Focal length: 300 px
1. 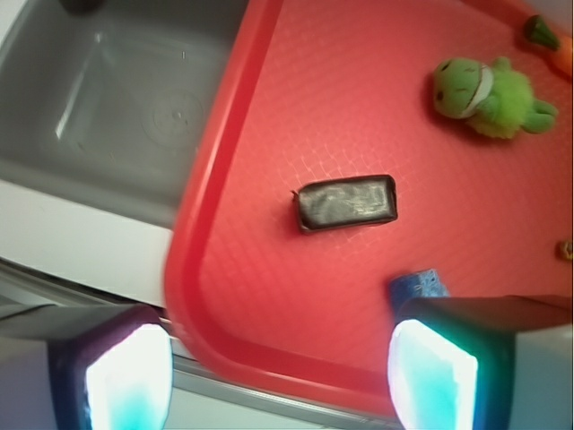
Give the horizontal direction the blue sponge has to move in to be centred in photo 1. Left
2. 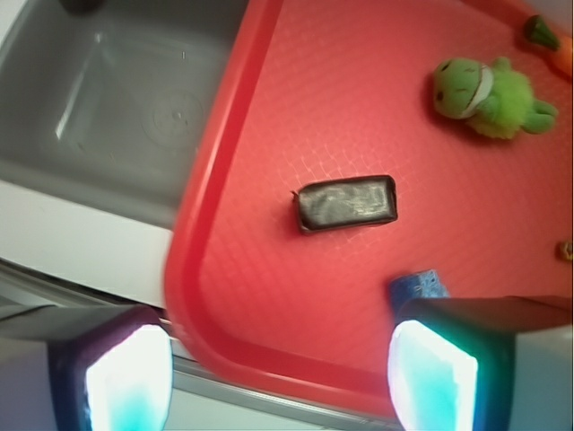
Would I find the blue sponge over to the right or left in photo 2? Right
